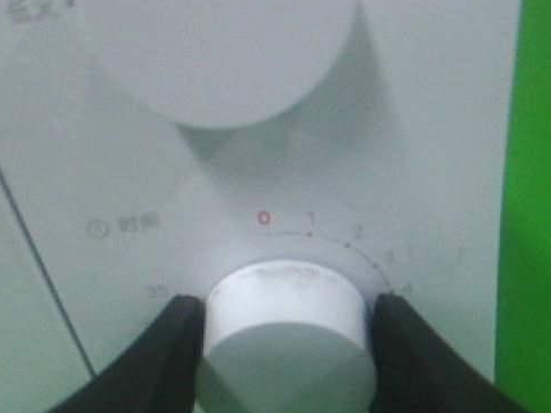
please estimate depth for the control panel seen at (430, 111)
~9.9 centimeters
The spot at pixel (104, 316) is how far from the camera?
~11.8 centimeters
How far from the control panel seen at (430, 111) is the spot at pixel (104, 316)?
~7.6 centimeters
